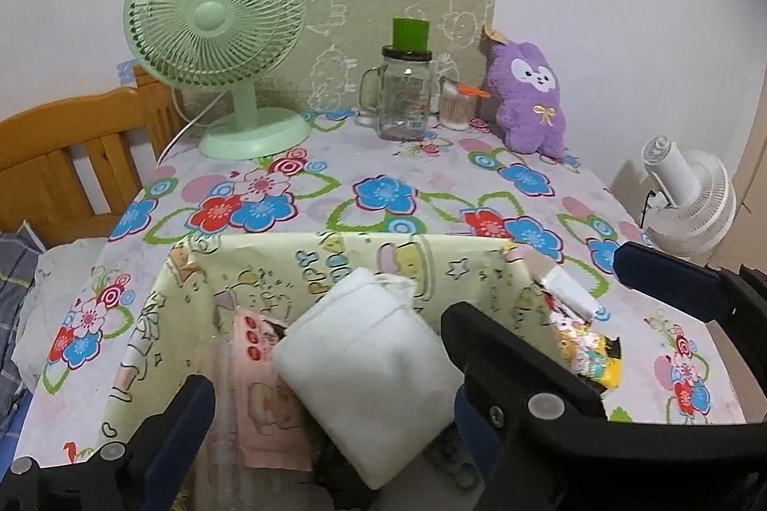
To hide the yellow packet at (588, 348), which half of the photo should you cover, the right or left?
right
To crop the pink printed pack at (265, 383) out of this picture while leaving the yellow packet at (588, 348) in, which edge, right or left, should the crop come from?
left
